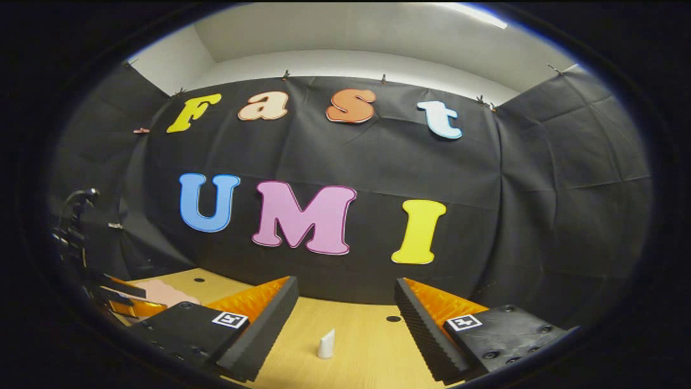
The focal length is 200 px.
Next, the distance between the surface at (x=415, y=196) and the surface at (x=323, y=238). No need to be exact.
15 in
Estimate the camera's range to the surface at (x=247, y=125). No need to be exact.
29 in
How far apart, point to point, are the surface at (x=247, y=125) and the surface at (x=231, y=201)? No need to be exact.
15 in
What distance separates the surface at (x=415, y=196) from the camera? No need to be exact.
27 in
